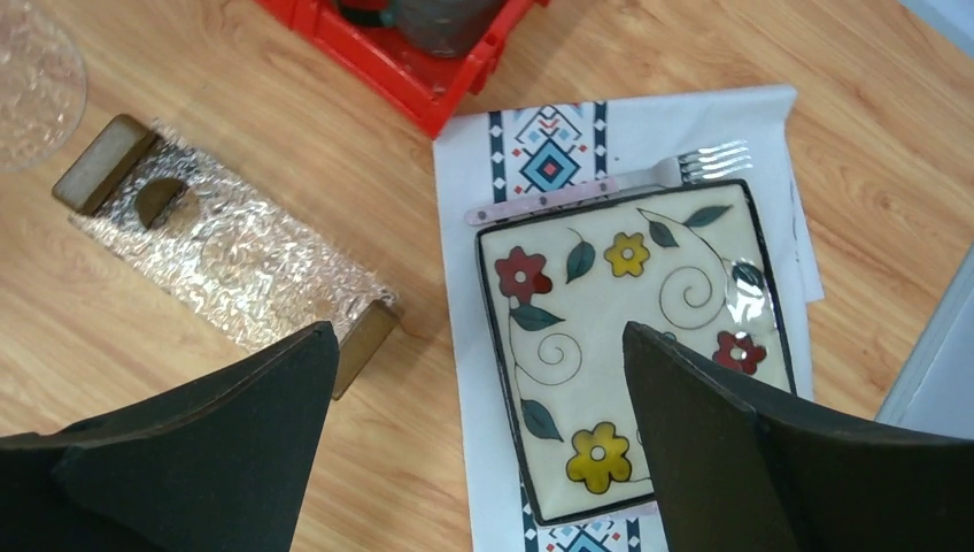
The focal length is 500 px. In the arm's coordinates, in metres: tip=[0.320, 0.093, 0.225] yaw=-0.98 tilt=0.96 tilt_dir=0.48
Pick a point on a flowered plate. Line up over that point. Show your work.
Flowered plate: pixel (650, 258)
Where the gripper would land: (434, 319)
Error right in the picture ≈ 0.157 m
Error up in the picture ≈ 0.044 m
Picture right, in the arm's axes = (cos(yaw), sin(yaw)) = (cos(-0.98), sin(-0.98)) = (0.557, -0.830)
Picture up, in the arm's axes = (-sin(yaw), cos(yaw)) = (0.830, 0.557)
Move = error right · picture right + error up · picture up = 0.157 · (0.557, -0.830) + 0.044 · (0.830, 0.557) = (0.124, -0.106) m
Target = tip + move = (0.320, 0.093) + (0.124, -0.106) = (0.444, -0.013) m
Distance to move = √(0.124² + (-0.106)²) = 0.163 m
Lined up already (within 0.02 m)? 0.163 ≥ 0.02, so no
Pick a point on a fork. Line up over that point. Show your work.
Fork: pixel (701, 166)
Where the gripper would land: (434, 319)
Error right in the picture ≈ 0.200 m
Error up in the picture ≈ 0.114 m
Picture right, in the arm's axes = (cos(yaw), sin(yaw)) = (cos(-0.98), sin(-0.98)) = (0.557, -0.830)
Picture up, in the arm's axes = (-sin(yaw), cos(yaw)) = (0.830, 0.557)
Move = error right · picture right + error up · picture up = 0.200 · (0.557, -0.830) + 0.114 · (0.830, 0.557) = (0.206, -0.103) m
Target = tip + move = (0.320, 0.093) + (0.206, -0.103) = (0.526, -0.010) m
Distance to move = √(0.206² + (-0.103)²) = 0.230 m
Lined up already (within 0.02 m)? 0.230 ≥ 0.02, so no
